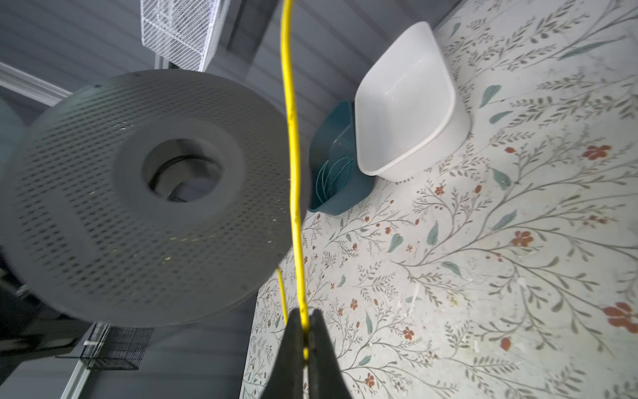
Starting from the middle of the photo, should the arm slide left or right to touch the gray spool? left
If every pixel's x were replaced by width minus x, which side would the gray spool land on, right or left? right
